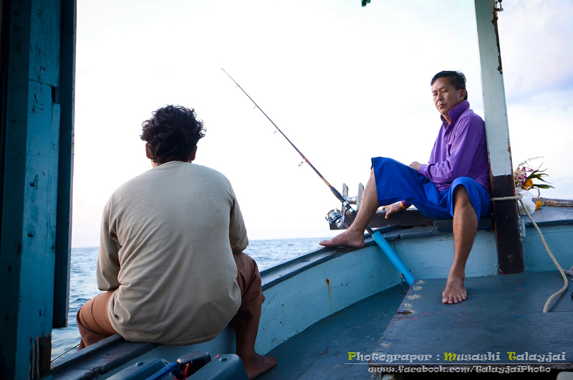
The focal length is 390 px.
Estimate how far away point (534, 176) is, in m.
3.357
